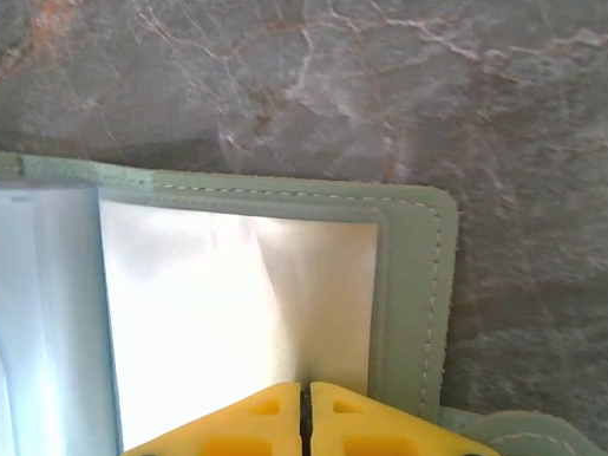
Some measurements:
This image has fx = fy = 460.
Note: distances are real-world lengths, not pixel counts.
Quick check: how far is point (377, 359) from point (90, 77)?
~0.087 meters
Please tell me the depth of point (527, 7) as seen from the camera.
It's roughly 0.071 meters from the lens.
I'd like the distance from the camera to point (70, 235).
0.103 meters from the camera.
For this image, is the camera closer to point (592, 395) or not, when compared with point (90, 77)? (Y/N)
Y
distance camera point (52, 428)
0.114 meters from the camera.
